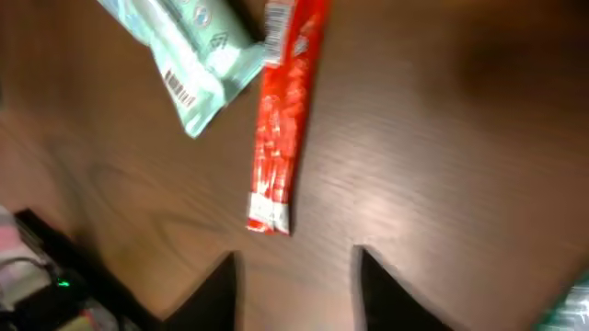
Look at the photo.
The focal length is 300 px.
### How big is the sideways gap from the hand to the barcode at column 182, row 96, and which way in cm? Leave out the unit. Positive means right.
-7.0

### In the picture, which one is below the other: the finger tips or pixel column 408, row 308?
pixel column 408, row 308

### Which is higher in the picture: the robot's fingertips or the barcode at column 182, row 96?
the barcode at column 182, row 96

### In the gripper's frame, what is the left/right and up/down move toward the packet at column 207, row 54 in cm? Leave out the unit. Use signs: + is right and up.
-4.8, +5.8

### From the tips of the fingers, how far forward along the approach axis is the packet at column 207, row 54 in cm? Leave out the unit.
10.7

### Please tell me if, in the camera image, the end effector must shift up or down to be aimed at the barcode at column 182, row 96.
up

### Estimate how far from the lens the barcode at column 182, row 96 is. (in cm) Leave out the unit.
18.9

